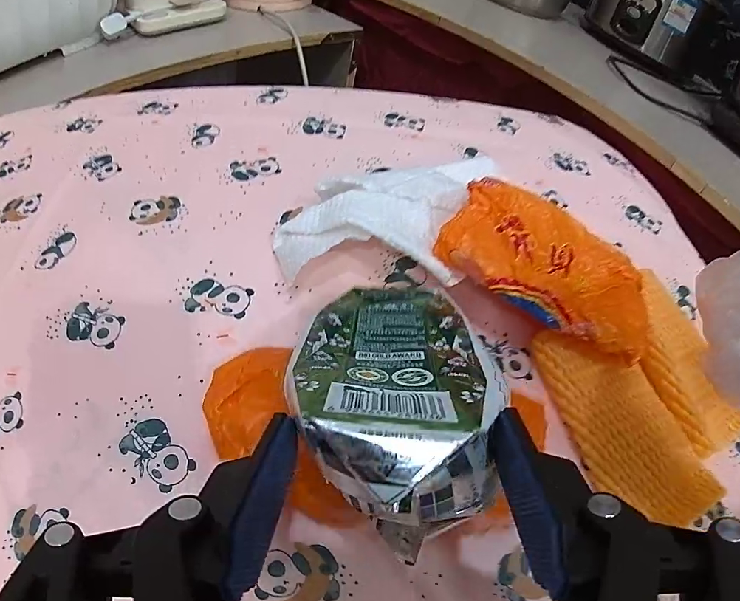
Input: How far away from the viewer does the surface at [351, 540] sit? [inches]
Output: 6.6in, roughly.
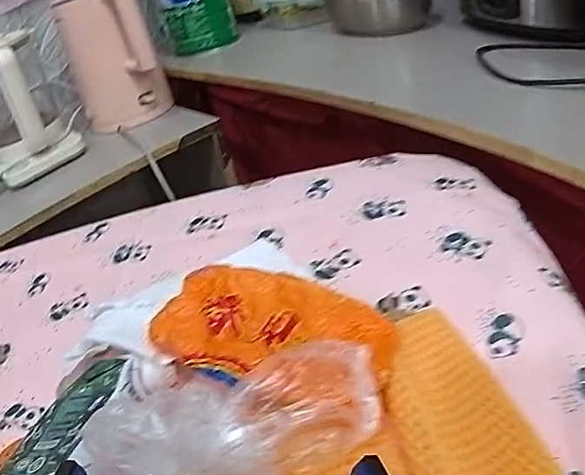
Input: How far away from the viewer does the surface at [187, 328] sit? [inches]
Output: 11.6in, roughly.
